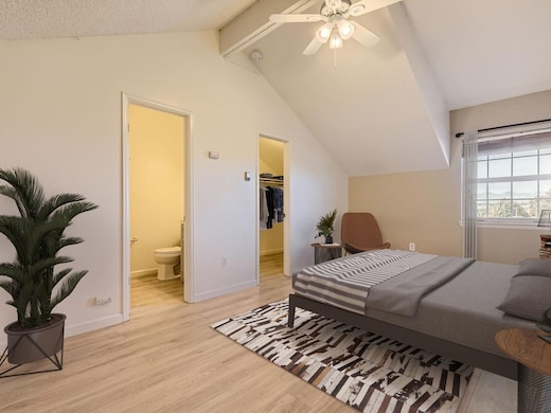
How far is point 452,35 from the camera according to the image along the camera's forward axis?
3.01 meters

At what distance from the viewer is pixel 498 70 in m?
3.33

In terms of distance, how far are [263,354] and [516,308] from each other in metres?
1.59

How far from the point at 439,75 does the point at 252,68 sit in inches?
96.2

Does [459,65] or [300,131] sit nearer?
[459,65]

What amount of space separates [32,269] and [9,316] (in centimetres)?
66

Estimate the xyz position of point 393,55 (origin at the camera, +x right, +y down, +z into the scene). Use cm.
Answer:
(125, -159, 297)

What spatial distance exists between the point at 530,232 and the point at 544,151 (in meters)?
1.06

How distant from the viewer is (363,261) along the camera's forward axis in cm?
290

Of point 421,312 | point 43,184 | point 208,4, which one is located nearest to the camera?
point 421,312

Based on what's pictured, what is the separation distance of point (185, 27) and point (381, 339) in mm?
3582

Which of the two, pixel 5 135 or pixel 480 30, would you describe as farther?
pixel 480 30

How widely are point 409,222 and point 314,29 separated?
323 centimetres

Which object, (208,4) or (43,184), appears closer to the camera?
(43,184)

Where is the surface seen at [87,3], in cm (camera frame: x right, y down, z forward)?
(-127, -137, 189)

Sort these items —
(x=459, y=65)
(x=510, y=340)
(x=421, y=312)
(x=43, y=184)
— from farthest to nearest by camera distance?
1. (x=459, y=65)
2. (x=43, y=184)
3. (x=421, y=312)
4. (x=510, y=340)

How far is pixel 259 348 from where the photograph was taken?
6.90ft

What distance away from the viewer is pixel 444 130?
402 cm

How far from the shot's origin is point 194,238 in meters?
3.12

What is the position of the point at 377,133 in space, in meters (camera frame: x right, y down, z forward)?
(1.49, -1.05, 4.07)

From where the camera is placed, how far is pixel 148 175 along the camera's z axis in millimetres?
4356

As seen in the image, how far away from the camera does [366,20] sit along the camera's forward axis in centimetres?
280

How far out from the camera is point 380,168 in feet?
15.7
